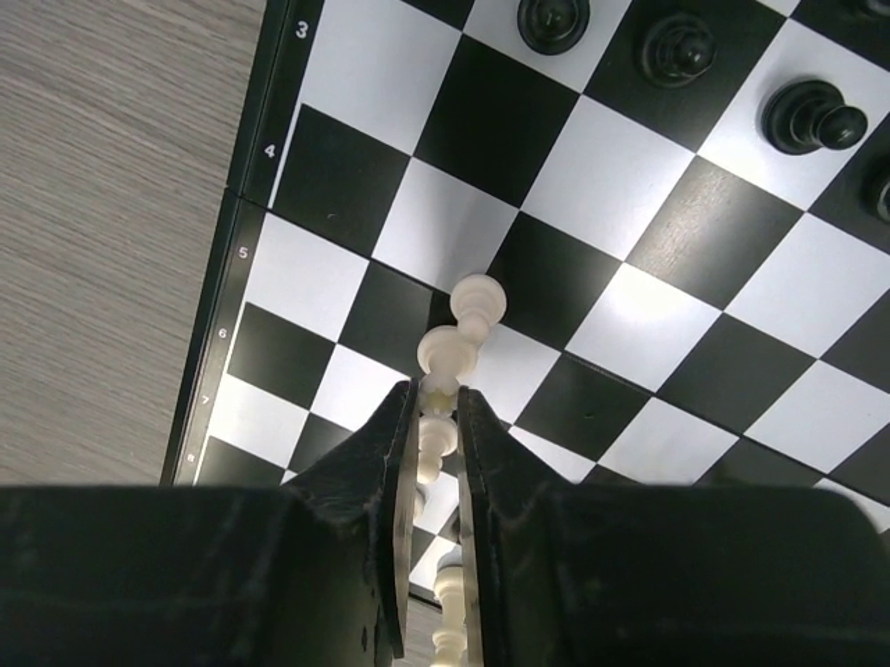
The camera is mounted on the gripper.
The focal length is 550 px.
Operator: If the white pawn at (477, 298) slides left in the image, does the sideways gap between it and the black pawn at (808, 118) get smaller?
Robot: No
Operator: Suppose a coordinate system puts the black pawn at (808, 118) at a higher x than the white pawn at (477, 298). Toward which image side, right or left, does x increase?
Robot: Right
